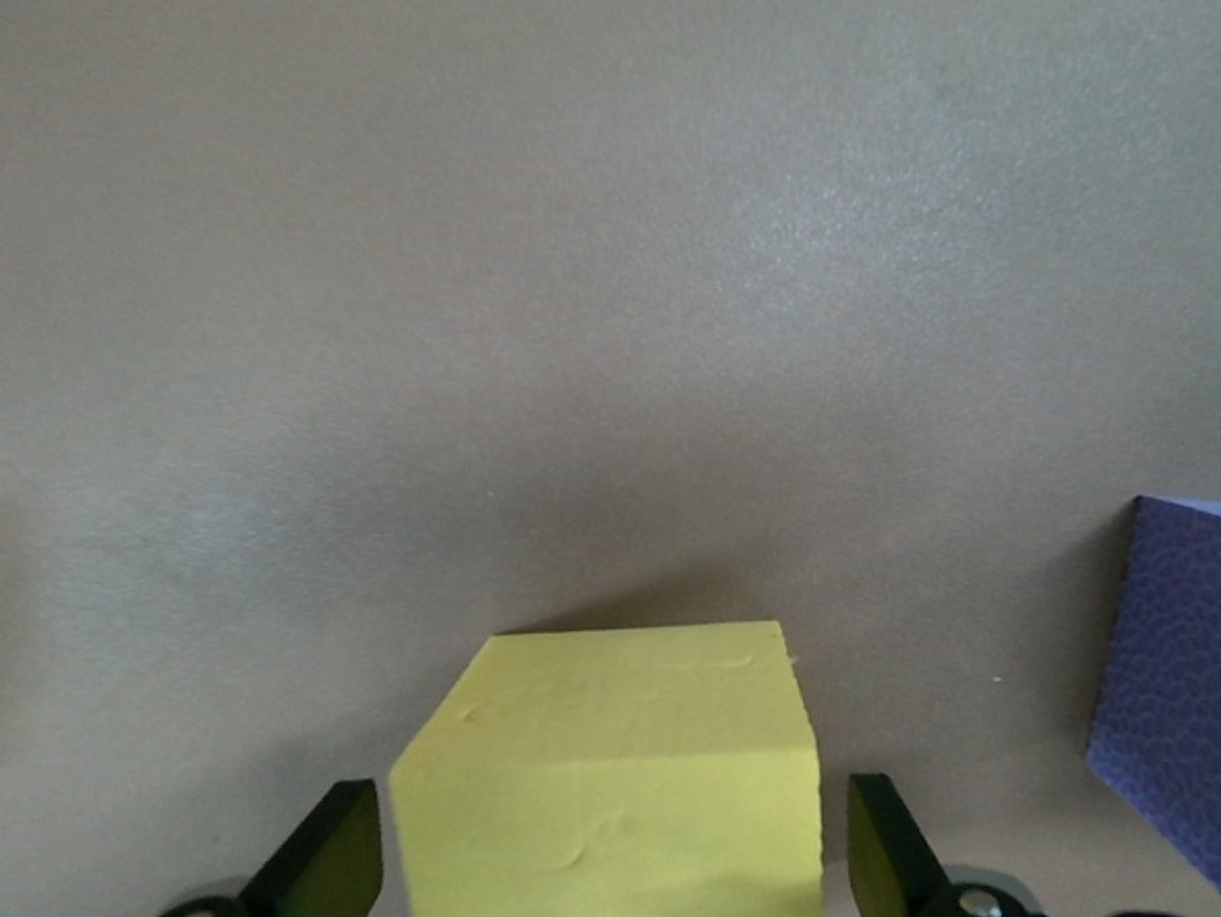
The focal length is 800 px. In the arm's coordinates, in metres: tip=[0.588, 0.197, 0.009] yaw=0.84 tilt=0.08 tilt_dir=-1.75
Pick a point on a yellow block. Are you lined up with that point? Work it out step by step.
Yellow block: at (611, 831)
Where the gripper would land: (614, 791)
Offset right in the image ≈ 0.005 m
Offset up in the image ≈ 0.022 m (measured in the arm's xy plane; from this camera angle, the point appears below the landing spot)
Image right, in the arm's axes = (cos(yaw), sin(yaw)) = (cos(0.84), sin(0.84)) = (0.667, 0.745)
Image up, in the arm's axes = (-sin(yaw), cos(yaw)) = (-0.745, 0.667)
Move = offset right · image right + offset up · image up = 0.005 · (0.667, 0.745) + 0.022 · (-0.745, 0.667) = (-0.013, 0.018) m
Goal = tip + move = (0.588, 0.197) + (-0.013, 0.018) = (0.575, 0.215) m
Length of the move = √((-0.013)² + 0.018²) = 0.022 m
Lined up (within 0.02 m)? 0.022 ≥ 0.02, so no
